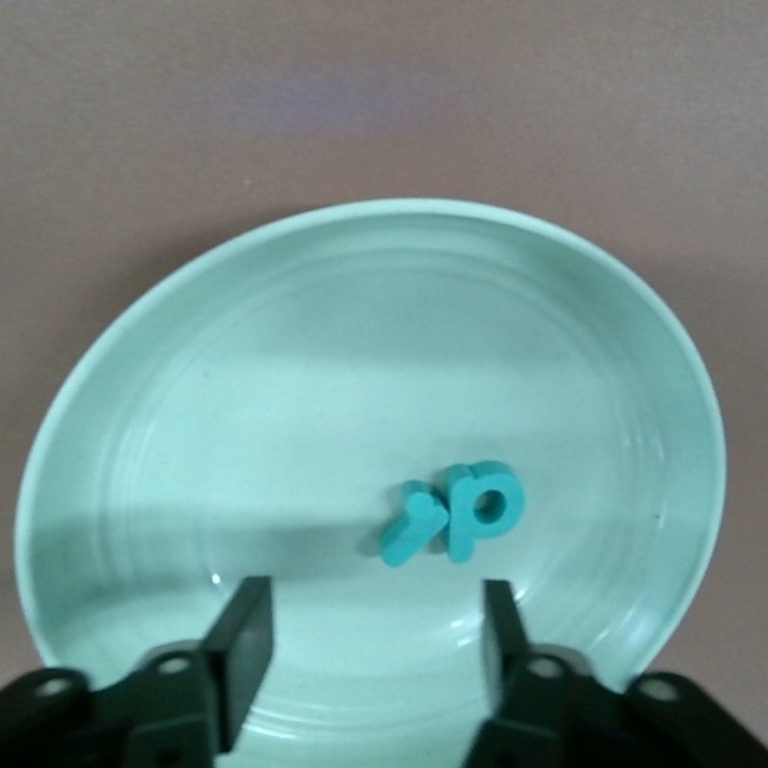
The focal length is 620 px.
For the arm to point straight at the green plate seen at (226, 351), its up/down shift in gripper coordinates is 6.9 centimetres up.
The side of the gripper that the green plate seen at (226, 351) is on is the left.
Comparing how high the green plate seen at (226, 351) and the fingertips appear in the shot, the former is higher.
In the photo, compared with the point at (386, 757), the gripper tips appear higher.
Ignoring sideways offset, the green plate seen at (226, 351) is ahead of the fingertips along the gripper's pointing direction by 1.0 centimetres.
